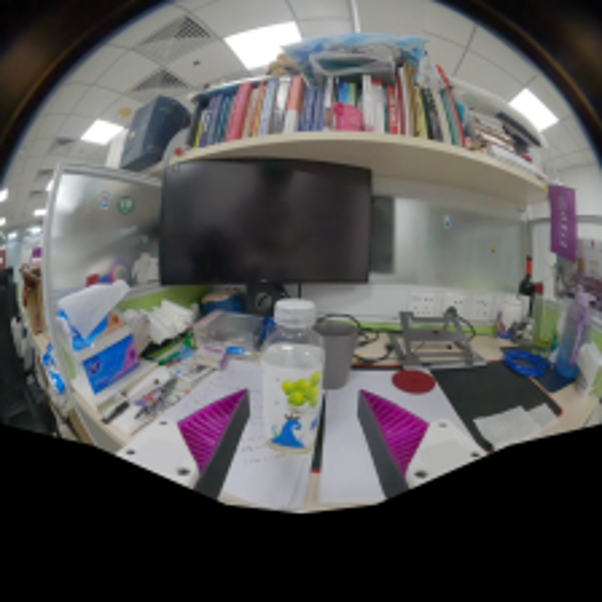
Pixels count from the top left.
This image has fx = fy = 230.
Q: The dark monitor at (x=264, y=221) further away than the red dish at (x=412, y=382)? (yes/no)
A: Yes
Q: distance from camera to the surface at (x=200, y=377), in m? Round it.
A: 0.38 m
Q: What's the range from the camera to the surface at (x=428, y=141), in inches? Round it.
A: 13 in
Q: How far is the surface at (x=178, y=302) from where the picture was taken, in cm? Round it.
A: 60 cm
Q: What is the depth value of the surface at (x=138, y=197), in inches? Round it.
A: 16 in
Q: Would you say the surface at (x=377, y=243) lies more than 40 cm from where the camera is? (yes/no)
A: Yes
